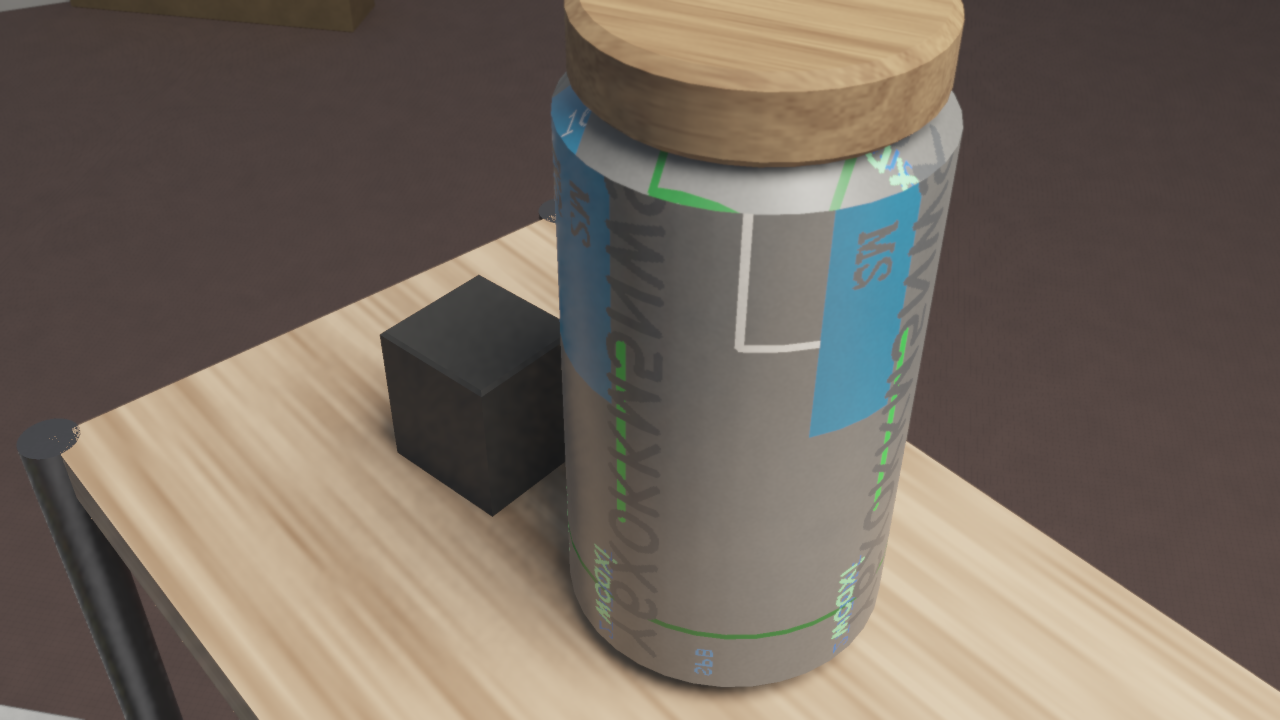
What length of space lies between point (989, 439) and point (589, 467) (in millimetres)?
1888

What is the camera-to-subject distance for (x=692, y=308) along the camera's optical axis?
20.0 centimetres

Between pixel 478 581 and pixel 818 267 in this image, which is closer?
pixel 818 267

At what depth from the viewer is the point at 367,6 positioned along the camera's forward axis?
3.211 metres

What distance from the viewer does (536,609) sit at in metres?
0.279

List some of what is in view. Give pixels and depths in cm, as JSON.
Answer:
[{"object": "block", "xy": [478, 392], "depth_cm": 27.7}]

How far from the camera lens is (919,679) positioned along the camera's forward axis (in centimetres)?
26.5

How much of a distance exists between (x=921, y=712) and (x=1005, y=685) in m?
0.019

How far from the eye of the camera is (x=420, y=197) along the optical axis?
2.578 metres

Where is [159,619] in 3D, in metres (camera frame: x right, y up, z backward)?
(-0.644, -0.348, -1.755)

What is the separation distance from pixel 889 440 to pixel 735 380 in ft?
0.130

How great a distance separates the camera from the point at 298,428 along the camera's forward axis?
323mm

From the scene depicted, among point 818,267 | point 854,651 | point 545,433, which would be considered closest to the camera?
point 818,267

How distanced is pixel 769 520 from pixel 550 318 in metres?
0.089

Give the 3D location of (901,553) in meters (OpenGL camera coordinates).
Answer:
(0.058, -0.043, -0.292)

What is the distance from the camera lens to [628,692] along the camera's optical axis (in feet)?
0.861

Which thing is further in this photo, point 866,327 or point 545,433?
point 545,433

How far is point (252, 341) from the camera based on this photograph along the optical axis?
222.1 centimetres
